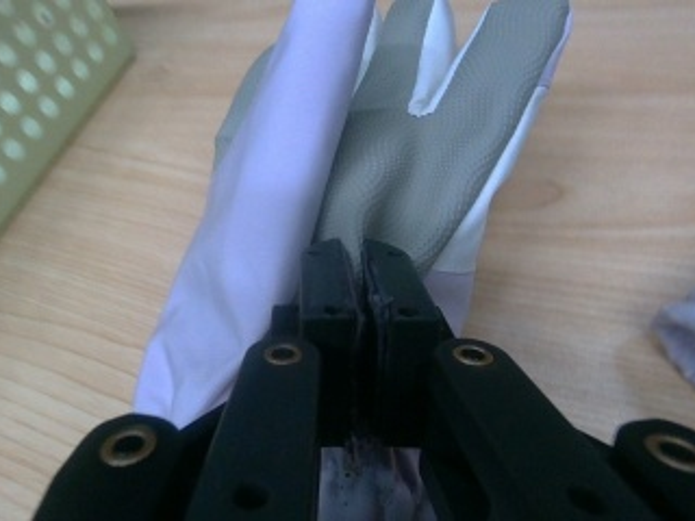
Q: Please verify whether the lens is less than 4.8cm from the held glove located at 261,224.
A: No
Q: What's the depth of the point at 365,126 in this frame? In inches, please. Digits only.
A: 4.2
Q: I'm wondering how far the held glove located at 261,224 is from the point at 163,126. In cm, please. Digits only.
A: 17.2
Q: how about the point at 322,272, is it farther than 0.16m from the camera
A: No
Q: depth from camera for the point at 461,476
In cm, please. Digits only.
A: 6.7
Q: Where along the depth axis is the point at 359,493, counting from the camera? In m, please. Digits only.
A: 0.084
